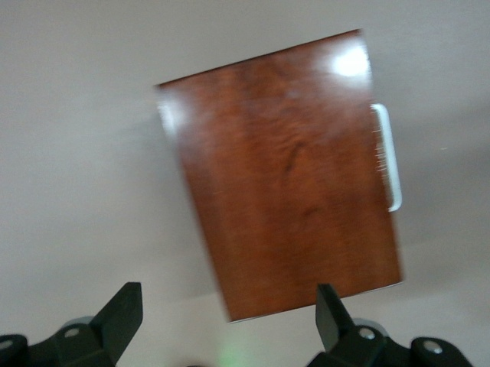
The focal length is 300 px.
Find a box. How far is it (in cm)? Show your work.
Location: (291, 177)
Endpoints: (194, 205), (384, 154)
Size in the image = sqrt((384 - 194)^2 + (205 - 154)^2) = 197 px
Real size: about 25.6 cm
Depth = focal length * real size / size in the image = 300 * 25.6 / 197 = 39.0 cm
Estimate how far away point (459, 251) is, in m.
0.630
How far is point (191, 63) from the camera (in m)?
0.559
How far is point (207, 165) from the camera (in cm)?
38.4
